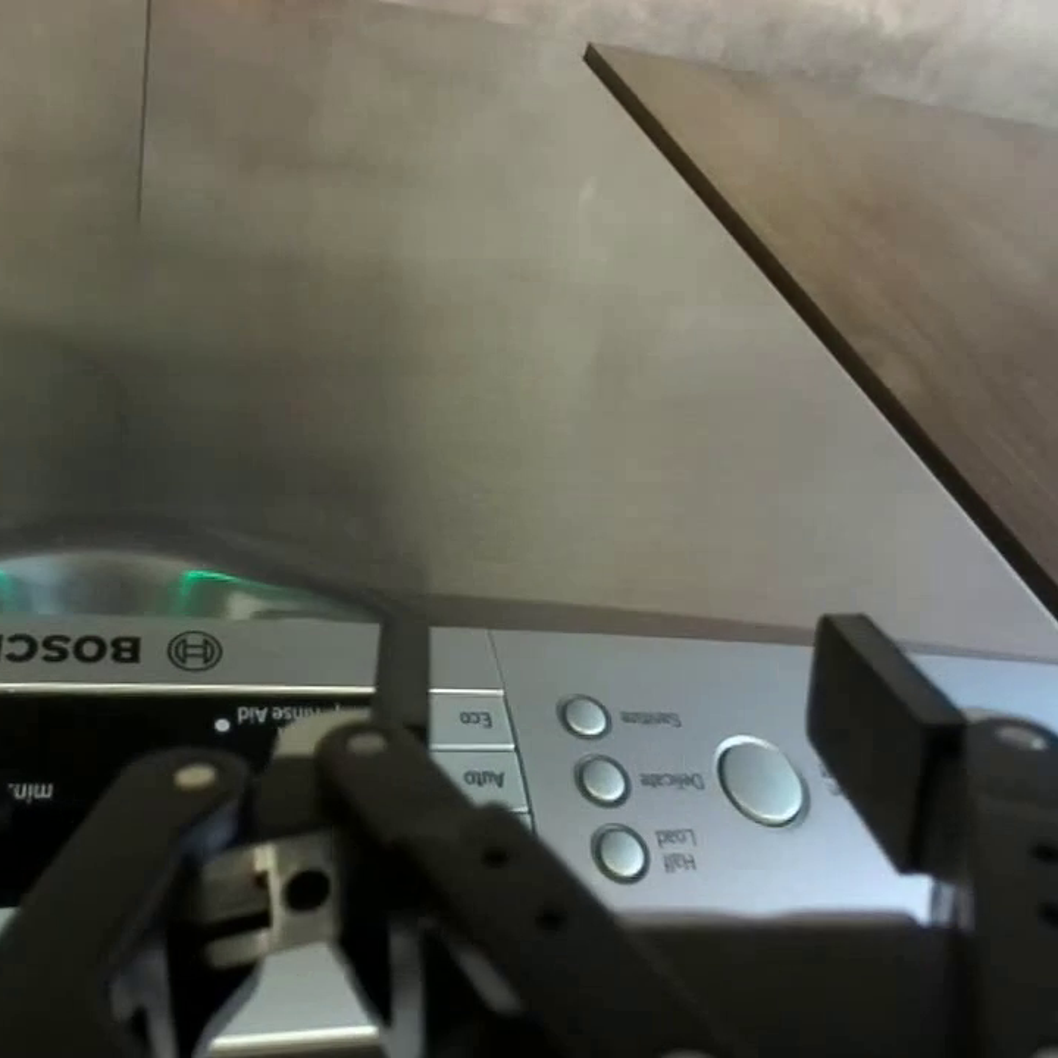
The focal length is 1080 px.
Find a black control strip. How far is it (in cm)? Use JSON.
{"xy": [0, 800], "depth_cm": 20.4}
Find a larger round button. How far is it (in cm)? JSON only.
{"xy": [763, 781], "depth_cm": 25.0}
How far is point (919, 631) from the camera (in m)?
0.321
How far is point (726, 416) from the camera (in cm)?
39.6
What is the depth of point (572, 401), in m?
0.379
